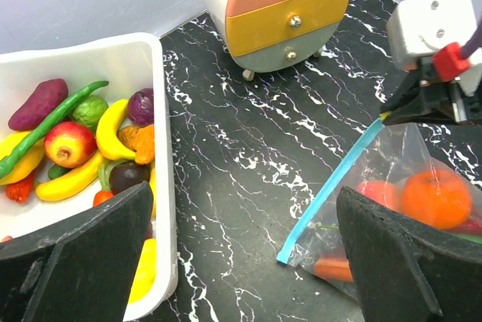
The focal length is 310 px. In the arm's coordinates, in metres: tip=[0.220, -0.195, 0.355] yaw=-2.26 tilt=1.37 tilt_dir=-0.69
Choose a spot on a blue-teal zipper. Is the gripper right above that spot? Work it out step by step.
Blue-teal zipper: at (376, 127)
Spot straight below the gripper: (254, 278)
Offset right in the picture ≈ 0.151 m
Offset up in the picture ≈ 0.149 m
Picture right, in the arm's axes = (cos(yaw), sin(yaw)) = (cos(-2.26), sin(-2.26)) = (-0.636, -0.772)
Picture up, in the arm's axes = (-sin(yaw), cos(yaw)) = (0.772, -0.636)
Move = offset right × picture right + offset up × picture up = 0.151 × (-0.636, -0.772) + 0.149 × (0.772, -0.636) = (0.019, -0.211) m
Target = tip + move = (0.220, -0.195) + (0.019, -0.211) = (0.239, -0.406) m
Distance to move = √(0.019² + (-0.211)²) = 0.212 m
Lined up (within 0.02 m)? 0.212 ≥ 0.02, so no
